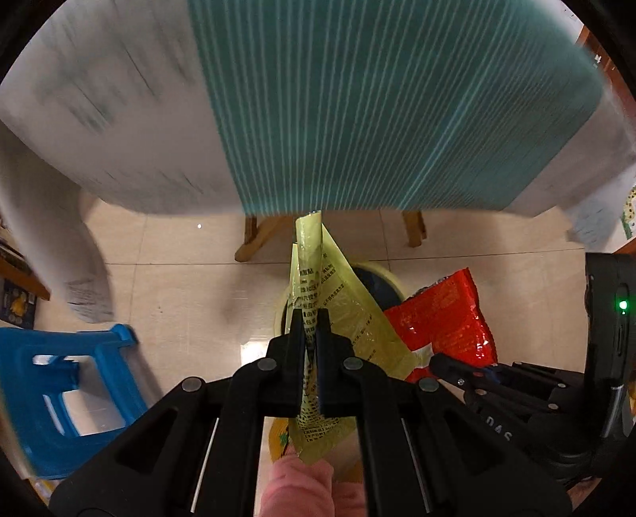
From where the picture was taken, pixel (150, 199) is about 6.4 in away.
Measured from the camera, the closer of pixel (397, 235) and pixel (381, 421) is pixel (381, 421).
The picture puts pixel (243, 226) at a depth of 31.4 in.
